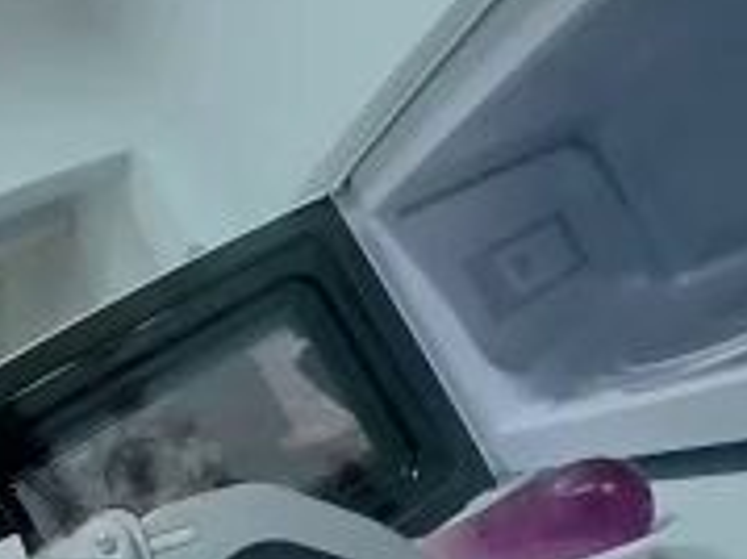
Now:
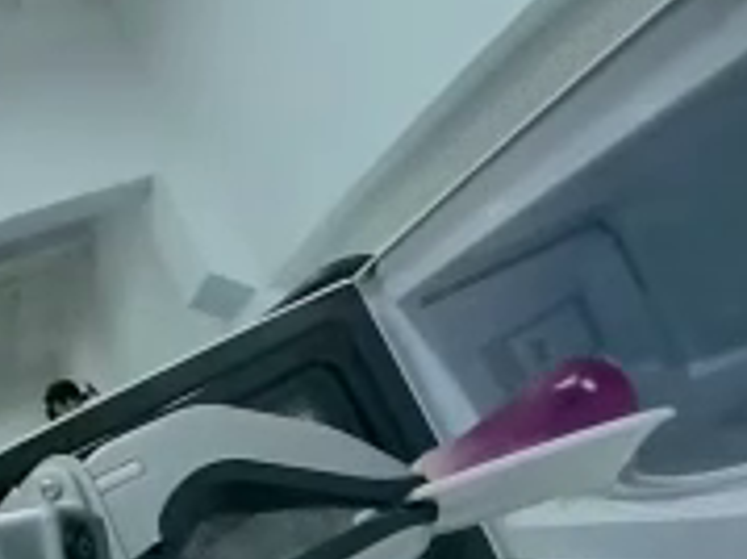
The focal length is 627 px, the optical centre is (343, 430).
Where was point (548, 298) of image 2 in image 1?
[529, 215]
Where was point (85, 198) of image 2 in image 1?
[60, 176]
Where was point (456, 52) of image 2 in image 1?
[429, 2]
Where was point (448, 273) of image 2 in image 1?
[422, 179]
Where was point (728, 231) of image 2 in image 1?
[705, 136]
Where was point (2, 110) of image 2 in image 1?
out of view
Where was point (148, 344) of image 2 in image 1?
hidden
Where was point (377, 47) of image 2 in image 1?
[349, 3]
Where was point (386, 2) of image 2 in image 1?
out of view
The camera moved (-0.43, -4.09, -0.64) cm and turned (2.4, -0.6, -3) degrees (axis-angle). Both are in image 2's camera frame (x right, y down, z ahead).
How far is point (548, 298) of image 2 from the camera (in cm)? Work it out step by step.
Same point in image 1: (529, 215)
Lens distortion: too large to triangulate
Depth ≈ 51.4 cm
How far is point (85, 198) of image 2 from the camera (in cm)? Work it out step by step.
Same point in image 1: (60, 176)
Lens distortion: too large to triangulate
Depth ≈ 238.5 cm
